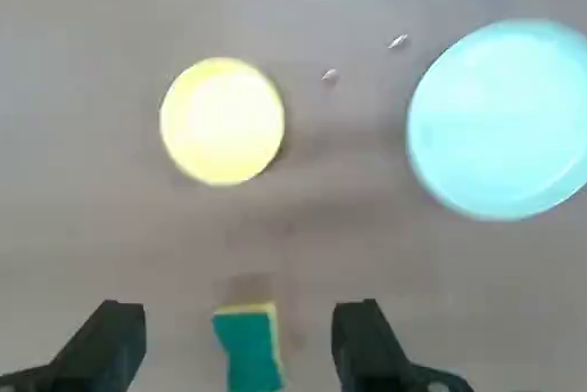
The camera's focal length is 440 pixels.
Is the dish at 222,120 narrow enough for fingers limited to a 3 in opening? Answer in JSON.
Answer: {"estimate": false}
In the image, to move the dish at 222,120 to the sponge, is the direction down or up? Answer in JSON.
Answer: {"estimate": "down"}
